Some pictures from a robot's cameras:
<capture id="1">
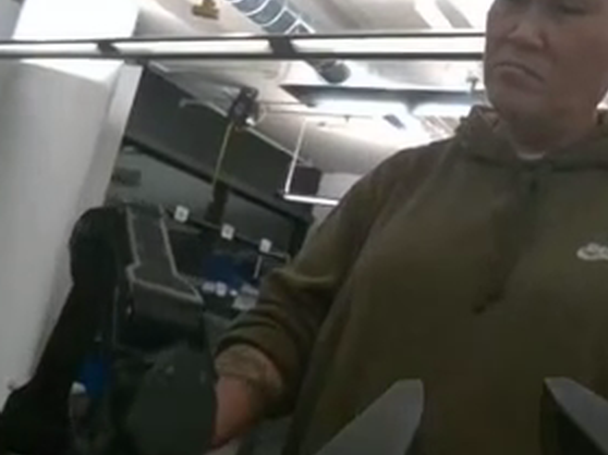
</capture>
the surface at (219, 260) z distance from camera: 5.38 metres
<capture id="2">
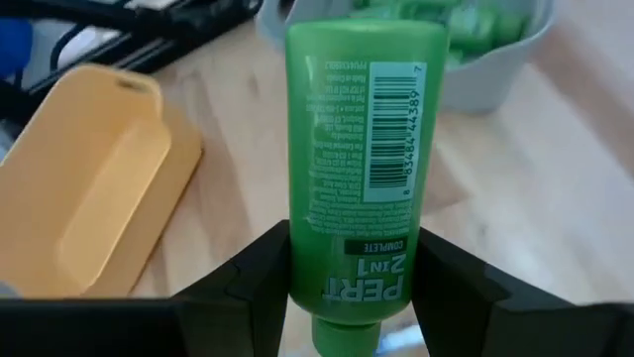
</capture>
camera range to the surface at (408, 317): 0.22 metres
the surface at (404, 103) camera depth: 0.07 metres
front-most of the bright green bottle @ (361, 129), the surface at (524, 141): the bright green bottle @ (361, 129)
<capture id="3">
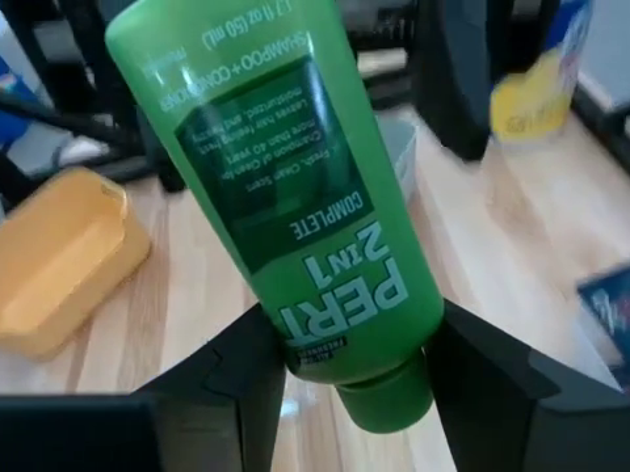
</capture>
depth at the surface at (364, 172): 0.07 metres
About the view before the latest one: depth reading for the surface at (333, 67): 0.07 metres
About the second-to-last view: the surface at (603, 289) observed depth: 0.19 metres
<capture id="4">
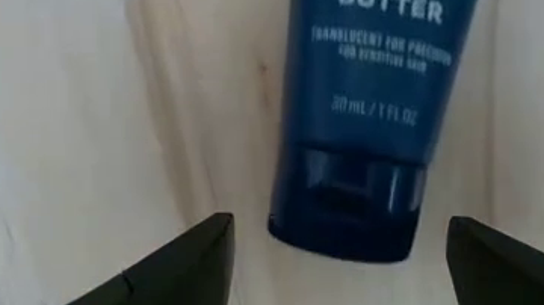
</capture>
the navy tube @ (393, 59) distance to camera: 0.09 metres
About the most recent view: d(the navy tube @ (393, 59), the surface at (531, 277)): 0.04 metres
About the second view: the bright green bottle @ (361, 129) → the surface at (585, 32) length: 0.28 metres
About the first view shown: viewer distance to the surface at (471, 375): 0.54 metres
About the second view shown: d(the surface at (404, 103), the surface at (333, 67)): 0.02 metres
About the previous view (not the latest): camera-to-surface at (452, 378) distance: 0.08 metres
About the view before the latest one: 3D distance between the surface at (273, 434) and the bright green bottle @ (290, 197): 0.05 metres
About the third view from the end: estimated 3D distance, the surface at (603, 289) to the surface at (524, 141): 0.11 metres
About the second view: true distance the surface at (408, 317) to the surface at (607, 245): 0.13 metres
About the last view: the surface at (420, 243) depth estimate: 0.11 metres
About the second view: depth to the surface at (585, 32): 0.25 metres
